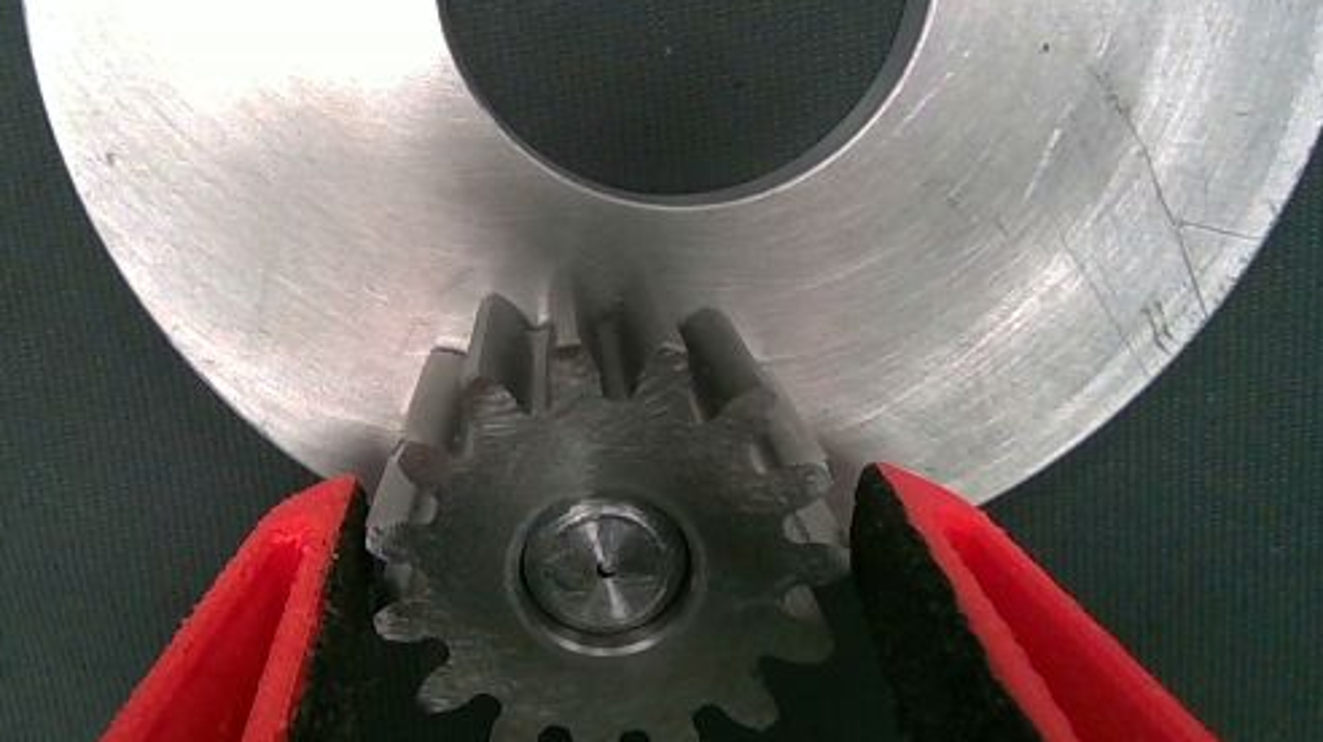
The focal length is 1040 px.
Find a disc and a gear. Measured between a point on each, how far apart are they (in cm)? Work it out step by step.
Disc: at (248, 221), depth: about 11.2 cm
Gear: at (603, 573), depth: about 8.7 cm
Offset across the image: about 4.8 cm
Depth offset = 11.2 - 8.7 = 2.5 cm
Distance = sqrt(offset across the image^2 + depth offset^2) = sqrt(4.8^2 + 2.5^2) = 5.4 cm
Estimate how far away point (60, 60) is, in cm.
10.9
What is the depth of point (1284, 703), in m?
0.127
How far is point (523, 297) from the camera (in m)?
0.113
